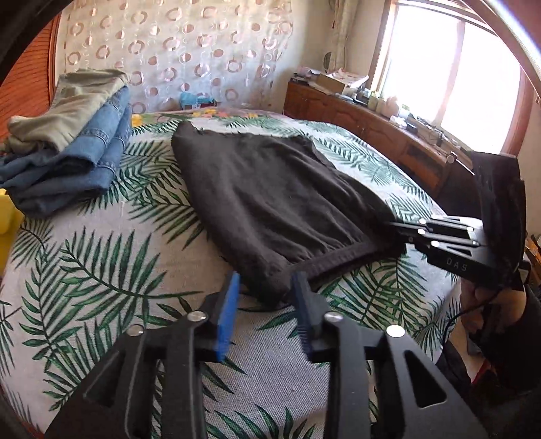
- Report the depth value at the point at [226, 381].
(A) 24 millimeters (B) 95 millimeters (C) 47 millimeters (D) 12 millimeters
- B
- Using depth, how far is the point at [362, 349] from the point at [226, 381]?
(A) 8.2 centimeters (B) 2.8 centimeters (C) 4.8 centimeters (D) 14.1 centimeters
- A
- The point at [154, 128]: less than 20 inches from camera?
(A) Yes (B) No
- A
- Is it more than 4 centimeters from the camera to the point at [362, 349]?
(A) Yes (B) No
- A
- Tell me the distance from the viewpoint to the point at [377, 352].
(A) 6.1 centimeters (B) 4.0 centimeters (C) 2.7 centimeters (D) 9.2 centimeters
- A
